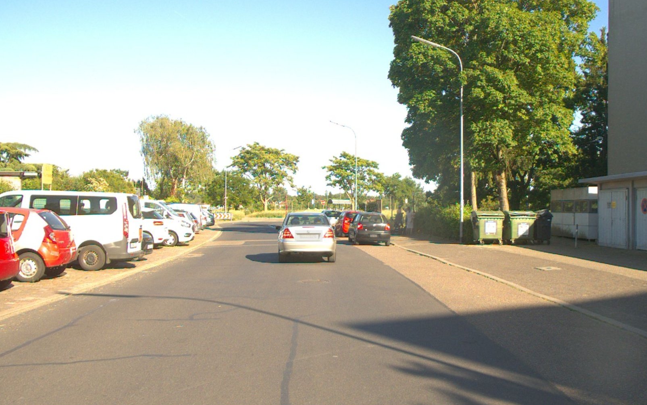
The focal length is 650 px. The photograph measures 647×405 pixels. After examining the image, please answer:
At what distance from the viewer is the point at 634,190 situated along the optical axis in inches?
988

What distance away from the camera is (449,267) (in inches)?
722

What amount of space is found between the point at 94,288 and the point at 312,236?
6.52 meters

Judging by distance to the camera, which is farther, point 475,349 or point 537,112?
point 537,112

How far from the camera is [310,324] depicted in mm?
8604

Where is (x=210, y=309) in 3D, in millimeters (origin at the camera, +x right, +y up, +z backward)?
(-1749, -1569, -10083)

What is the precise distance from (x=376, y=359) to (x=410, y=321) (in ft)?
8.11

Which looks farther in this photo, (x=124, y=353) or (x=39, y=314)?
(x=39, y=314)

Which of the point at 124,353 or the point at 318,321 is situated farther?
the point at 318,321

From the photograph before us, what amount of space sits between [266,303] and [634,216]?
1947 cm

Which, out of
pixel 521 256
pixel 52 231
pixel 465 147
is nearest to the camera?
pixel 52 231

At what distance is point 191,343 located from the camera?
295 inches

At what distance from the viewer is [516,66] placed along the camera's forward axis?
107 ft

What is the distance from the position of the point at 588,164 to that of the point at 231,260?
44.4 metres

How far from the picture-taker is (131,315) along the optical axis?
958 centimetres

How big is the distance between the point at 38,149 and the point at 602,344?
47.0 meters

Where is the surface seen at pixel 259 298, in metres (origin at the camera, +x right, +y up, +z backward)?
(-1.11, -1.59, -11.38)

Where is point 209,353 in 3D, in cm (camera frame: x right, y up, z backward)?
(-124, -157, -713)

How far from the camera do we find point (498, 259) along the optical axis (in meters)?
20.5

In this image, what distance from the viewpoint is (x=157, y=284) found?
13.9 metres

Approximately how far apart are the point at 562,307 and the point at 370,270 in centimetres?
670

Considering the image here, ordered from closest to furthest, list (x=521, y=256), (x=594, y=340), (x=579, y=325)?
(x=594, y=340), (x=579, y=325), (x=521, y=256)

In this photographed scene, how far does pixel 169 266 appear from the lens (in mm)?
18642
